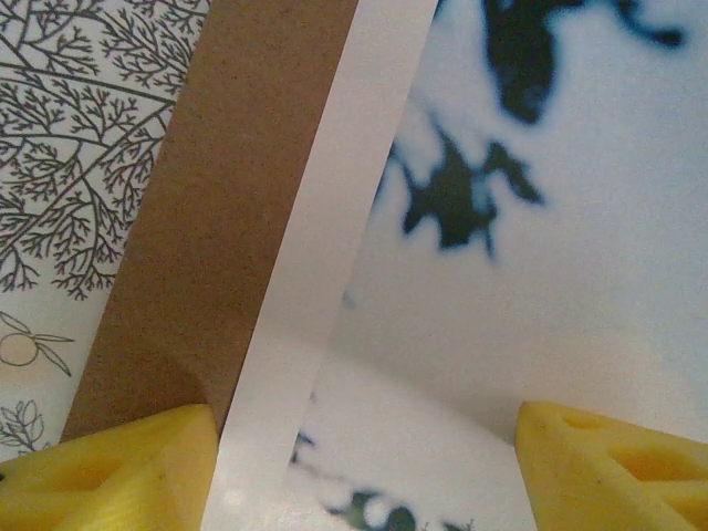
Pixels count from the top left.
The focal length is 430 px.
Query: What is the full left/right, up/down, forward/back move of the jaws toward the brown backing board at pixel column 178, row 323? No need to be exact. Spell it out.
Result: Four centimetres left; two centimetres up; one centimetre forward.
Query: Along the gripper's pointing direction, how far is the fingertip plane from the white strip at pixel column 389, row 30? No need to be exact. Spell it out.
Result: Four centimetres.
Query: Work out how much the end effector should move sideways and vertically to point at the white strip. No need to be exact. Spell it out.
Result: Zero centimetres right; eight centimetres up.
